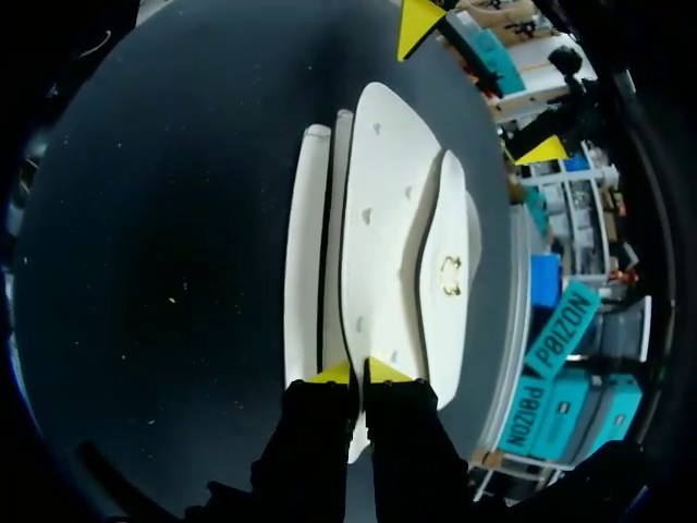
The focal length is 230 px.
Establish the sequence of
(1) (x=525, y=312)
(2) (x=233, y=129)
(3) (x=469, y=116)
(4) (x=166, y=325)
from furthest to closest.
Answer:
(1) (x=525, y=312) > (3) (x=469, y=116) > (2) (x=233, y=129) > (4) (x=166, y=325)

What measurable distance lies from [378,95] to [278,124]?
0.07 meters

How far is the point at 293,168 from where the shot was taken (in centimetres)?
13.0

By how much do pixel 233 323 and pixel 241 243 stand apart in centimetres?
4.3

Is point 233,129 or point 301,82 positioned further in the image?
point 301,82

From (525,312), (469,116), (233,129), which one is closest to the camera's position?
(233,129)

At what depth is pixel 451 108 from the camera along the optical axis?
28.7cm

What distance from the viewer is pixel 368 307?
10.8 centimetres

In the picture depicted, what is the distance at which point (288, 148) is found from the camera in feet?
0.42

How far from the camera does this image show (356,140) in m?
0.10

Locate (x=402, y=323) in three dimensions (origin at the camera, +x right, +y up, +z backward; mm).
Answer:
(24, -29, -128)

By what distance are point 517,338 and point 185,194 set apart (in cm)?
93.5

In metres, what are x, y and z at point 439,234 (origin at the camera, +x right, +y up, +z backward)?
(0.053, 0.024, -0.147)

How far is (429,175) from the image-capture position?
148 mm

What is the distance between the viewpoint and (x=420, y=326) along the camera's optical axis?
13.6 centimetres

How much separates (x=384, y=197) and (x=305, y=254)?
0.06 m

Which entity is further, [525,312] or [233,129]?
[525,312]

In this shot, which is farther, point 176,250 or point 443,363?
point 443,363

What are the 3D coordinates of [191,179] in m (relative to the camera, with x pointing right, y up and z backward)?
(-0.089, 0.049, -0.091)

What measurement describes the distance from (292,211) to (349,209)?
46 millimetres

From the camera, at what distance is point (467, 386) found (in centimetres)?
28.9

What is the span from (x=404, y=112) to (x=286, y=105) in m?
0.08

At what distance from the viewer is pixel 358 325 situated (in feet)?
0.34
